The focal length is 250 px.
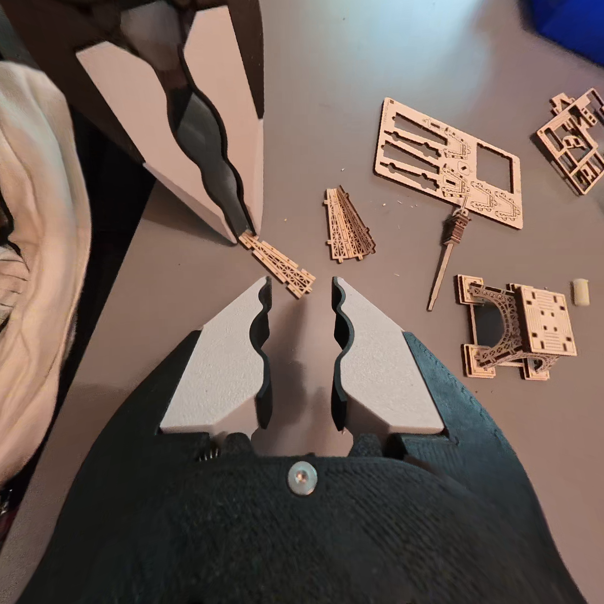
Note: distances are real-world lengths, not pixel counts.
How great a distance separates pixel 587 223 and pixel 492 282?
6.79 inches

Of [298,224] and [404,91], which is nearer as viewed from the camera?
[298,224]

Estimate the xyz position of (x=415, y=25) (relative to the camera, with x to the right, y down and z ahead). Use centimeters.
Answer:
(12.7, -30.9, 28.4)

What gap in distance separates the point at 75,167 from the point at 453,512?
0.296 metres

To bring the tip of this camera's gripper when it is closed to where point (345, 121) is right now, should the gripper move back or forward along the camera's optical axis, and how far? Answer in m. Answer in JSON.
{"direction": "forward", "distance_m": 0.074}

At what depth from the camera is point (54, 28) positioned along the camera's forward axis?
95 mm

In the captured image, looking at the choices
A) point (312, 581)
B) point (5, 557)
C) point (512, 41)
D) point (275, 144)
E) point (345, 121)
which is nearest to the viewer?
point (312, 581)

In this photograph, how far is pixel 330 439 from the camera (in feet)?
0.536

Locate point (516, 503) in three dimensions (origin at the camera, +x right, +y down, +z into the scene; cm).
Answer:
(4.2, 4.0, 5.0)

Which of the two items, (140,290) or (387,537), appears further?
(140,290)

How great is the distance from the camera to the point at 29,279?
0.172 m

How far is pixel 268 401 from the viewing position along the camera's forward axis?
7.6 cm

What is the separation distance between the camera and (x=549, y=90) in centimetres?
32.7

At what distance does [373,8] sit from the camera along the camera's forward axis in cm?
27.2

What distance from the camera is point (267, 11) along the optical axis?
0.232 metres

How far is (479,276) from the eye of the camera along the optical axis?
227 millimetres

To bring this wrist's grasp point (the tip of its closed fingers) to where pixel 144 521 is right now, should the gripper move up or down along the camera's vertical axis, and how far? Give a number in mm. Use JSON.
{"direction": "down", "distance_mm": 53}

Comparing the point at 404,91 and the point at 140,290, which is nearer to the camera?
the point at 140,290

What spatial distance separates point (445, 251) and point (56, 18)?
26.0 centimetres

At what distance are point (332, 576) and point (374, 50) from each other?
1.232ft

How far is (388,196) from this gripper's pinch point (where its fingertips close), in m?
0.127

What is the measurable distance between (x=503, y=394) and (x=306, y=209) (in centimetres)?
21.7

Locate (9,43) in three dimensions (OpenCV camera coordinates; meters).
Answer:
(-0.296, -0.261, 0.256)

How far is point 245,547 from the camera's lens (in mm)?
41

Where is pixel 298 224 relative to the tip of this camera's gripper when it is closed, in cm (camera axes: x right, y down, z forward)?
(-0.3, -4.5, 4.0)

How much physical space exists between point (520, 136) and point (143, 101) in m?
0.378

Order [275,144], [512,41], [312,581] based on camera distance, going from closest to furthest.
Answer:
[312,581], [275,144], [512,41]
